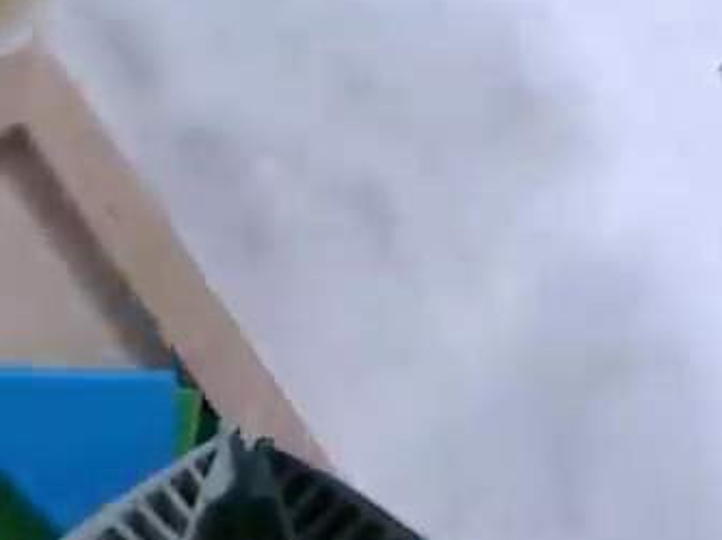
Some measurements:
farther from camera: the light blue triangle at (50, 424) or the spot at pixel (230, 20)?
the spot at pixel (230, 20)
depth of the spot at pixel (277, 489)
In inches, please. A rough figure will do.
4 in
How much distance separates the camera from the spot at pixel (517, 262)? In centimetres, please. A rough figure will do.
16 cm
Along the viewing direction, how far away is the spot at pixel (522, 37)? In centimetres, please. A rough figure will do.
17 cm
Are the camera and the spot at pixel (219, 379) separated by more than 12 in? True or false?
false
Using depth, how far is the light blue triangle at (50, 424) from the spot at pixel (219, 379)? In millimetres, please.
25 mm
